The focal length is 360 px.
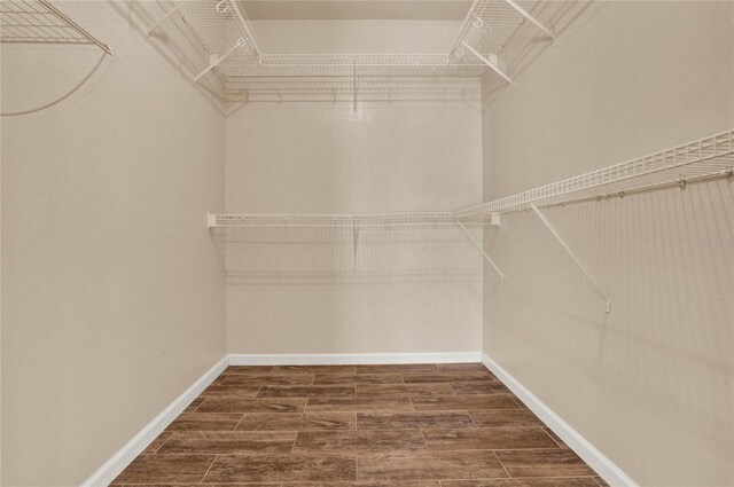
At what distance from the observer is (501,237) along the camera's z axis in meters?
2.36

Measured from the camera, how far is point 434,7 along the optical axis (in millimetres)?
2547

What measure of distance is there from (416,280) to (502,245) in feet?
2.23

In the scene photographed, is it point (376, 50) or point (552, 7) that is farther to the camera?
point (376, 50)

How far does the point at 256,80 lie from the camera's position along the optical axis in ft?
8.72

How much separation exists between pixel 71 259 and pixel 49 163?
1.03 feet

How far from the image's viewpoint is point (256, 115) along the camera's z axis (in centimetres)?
267

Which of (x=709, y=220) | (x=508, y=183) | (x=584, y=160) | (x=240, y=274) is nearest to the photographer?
(x=709, y=220)

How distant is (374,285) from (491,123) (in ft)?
4.71

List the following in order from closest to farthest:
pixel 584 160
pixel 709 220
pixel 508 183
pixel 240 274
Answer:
1. pixel 709 220
2. pixel 584 160
3. pixel 508 183
4. pixel 240 274

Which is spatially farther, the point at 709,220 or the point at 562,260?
the point at 562,260

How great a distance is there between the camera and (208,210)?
2342 mm

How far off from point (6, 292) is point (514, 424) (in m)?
2.05

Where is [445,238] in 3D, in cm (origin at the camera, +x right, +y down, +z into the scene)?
(59, -3, 272)

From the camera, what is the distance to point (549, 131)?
5.81ft

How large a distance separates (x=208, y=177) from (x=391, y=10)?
1744 mm

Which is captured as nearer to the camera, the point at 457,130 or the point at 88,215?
the point at 88,215

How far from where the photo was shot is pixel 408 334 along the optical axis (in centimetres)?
269

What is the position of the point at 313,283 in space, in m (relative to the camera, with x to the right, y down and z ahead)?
(-0.40, 0.30, 2.69)

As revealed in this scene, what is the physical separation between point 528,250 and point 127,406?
205cm

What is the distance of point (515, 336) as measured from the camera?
2.18m

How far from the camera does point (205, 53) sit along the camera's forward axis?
229 centimetres

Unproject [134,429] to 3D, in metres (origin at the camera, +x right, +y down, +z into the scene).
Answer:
(-0.99, 0.79, 1.53)
